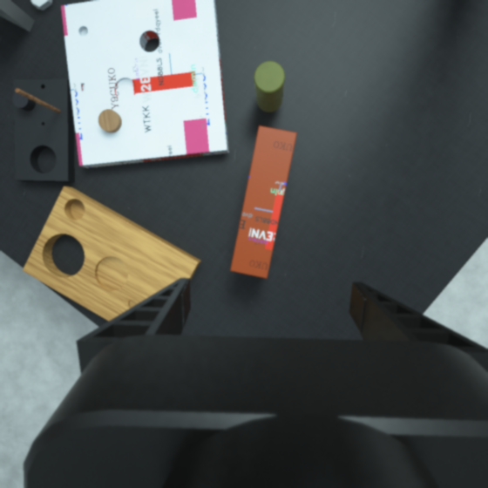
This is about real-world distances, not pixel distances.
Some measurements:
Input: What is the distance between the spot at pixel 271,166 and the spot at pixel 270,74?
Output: 9.3 cm
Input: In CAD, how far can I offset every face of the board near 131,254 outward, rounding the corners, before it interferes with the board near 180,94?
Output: 3.1 cm
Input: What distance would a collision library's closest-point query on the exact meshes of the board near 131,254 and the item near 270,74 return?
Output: 19.4 cm
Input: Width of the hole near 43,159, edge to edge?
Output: 3.4 cm
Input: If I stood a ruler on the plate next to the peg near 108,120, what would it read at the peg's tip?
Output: 0.8 cm
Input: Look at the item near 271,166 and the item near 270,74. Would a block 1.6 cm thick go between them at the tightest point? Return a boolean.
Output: true
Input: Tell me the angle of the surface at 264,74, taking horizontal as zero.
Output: 0°
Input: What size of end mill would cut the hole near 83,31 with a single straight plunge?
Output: 1.2 cm
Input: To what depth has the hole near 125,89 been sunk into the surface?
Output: 0.4 cm
